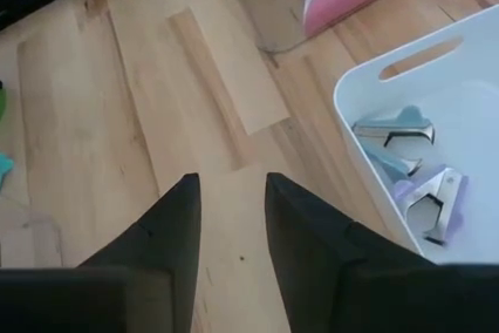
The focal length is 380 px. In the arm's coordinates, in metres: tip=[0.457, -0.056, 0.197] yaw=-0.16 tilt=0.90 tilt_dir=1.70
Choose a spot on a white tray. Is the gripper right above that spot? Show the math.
White tray: at (494, 92)
Going straight down, the gripper lands at: (306, 274)
Offset right in the picture ≈ 0.156 m
Offset up in the picture ≈ 0.121 m
Picture right, in the arm's axes = (cos(yaw), sin(yaw)) = (cos(-0.16), sin(-0.16)) = (0.987, -0.159)
Picture up, in the arm's axes = (-sin(yaw), cos(yaw)) = (0.159, 0.987)
Move = offset right * picture right + offset up * picture up = 0.156 * (0.987, -0.159) + 0.121 * (0.159, 0.987) = (0.173, 0.095) m
Target = tip + move = (0.457, -0.056) + (0.173, 0.095) = (0.630, 0.039) m
Length of the move = sqrt(0.173^2 + 0.095^2) = 0.197 m
Lined up (within 0.02 m)? 0.197 >= 0.02, so no
